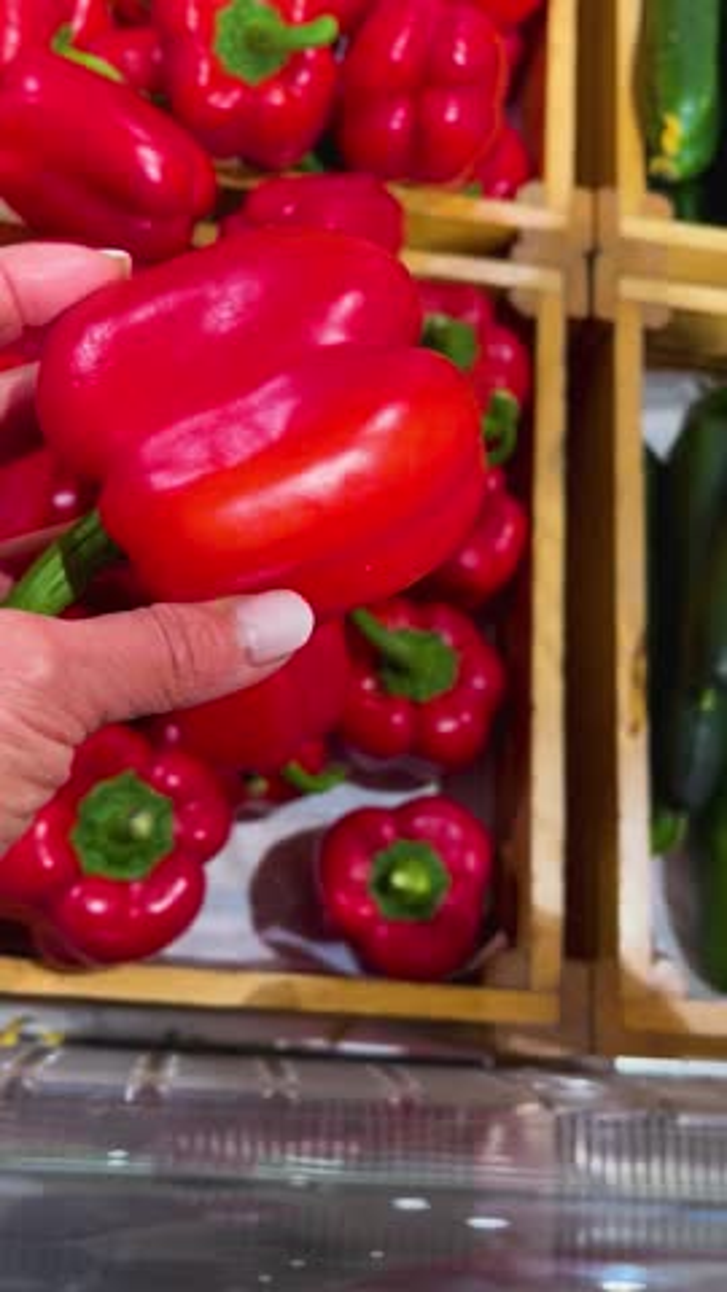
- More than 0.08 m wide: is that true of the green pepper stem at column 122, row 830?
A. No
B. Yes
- A
